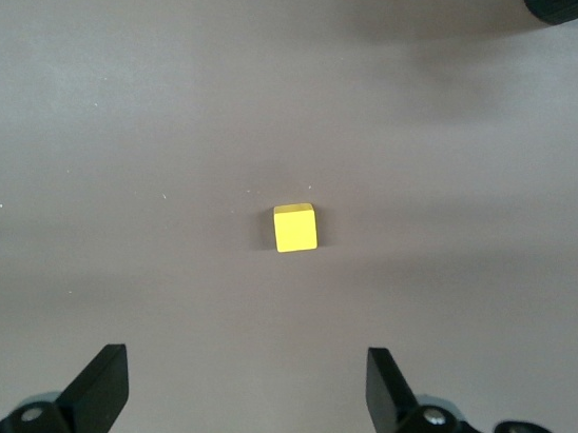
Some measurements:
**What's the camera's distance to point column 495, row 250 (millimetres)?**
564

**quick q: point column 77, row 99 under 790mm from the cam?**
yes

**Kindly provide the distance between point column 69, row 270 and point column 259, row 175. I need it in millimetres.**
298

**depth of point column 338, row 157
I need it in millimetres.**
532

